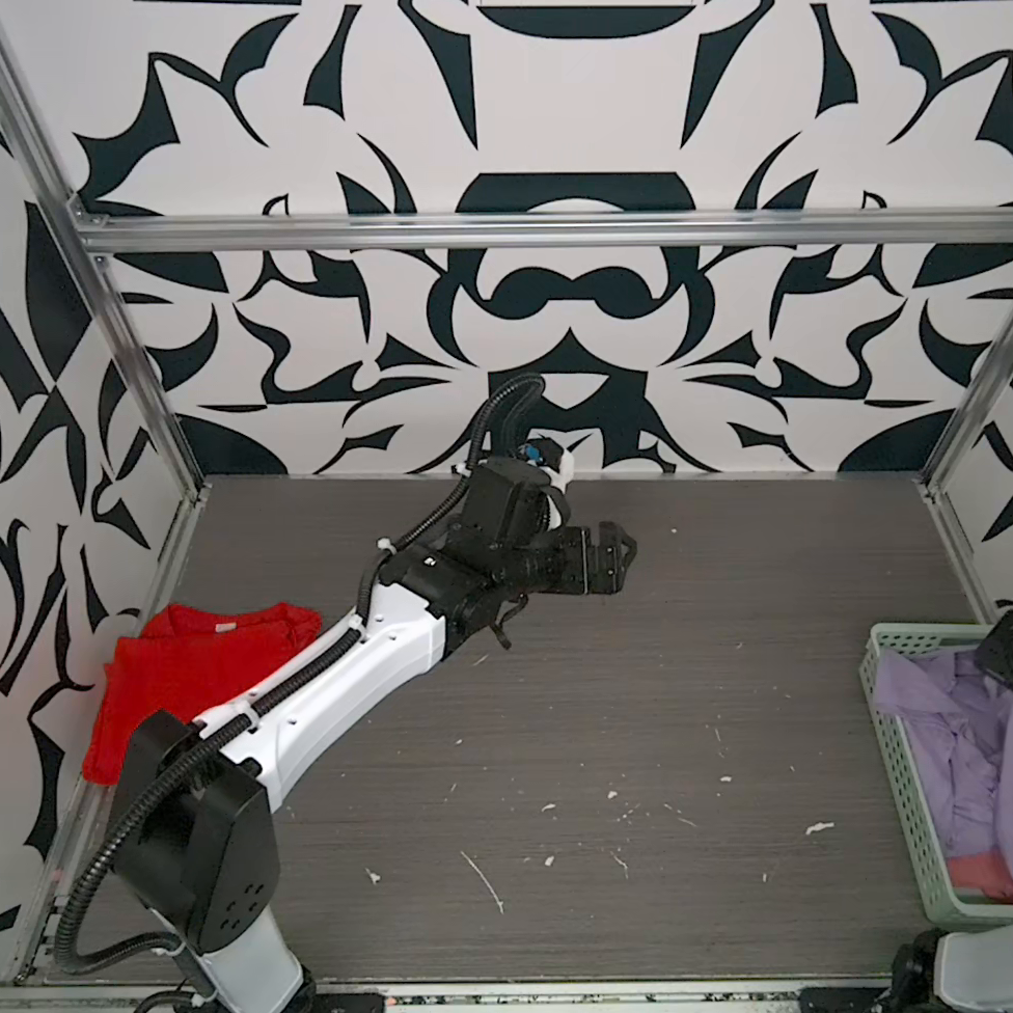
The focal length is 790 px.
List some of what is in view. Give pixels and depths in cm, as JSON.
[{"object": "aluminium frame back crossbar", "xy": [103, 237], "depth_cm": 95.3}]
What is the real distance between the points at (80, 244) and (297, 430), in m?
0.37
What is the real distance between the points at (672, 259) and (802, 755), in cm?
63.8
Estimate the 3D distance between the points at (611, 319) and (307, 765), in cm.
77.9
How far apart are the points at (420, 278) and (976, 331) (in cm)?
75.8
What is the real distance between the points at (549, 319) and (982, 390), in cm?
62.8
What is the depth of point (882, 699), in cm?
90.0
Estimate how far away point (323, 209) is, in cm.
95.0
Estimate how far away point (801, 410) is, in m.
1.19
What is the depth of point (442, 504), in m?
0.65
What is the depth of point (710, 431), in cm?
122.9
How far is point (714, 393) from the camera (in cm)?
117.8
